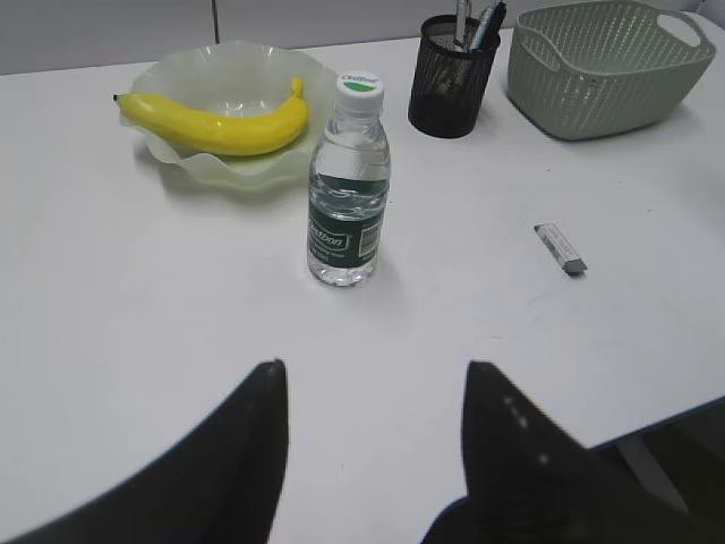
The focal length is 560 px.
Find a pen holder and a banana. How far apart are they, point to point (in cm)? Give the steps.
Pen holder: at (451, 78), depth ≈ 56.3 cm
Banana: at (197, 129), depth ≈ 51.2 cm
Offset across the image ≈ 24.8 cm
Depth offset = 56.3 − 51.2 = 5.1 cm
Distance = √(offset across the image² + depth offset²) = √(24.8² + 5.1²) = 25.3 cm
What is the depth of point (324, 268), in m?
0.438
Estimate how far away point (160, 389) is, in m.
0.379
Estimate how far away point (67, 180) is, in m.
0.509
